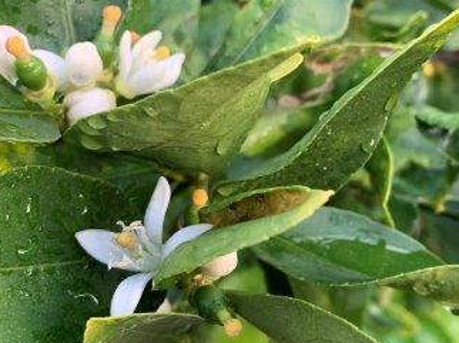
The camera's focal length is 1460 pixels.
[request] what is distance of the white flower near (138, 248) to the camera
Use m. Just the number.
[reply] 0.381
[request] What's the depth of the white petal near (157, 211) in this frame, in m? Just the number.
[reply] 0.386
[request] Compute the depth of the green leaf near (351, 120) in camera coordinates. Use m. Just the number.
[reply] 0.359
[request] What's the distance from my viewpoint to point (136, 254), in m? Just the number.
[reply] 0.383
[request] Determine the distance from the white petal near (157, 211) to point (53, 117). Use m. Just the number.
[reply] 0.038
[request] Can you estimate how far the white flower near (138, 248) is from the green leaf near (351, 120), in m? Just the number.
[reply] 0.067
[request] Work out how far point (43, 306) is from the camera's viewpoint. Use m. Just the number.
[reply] 0.373
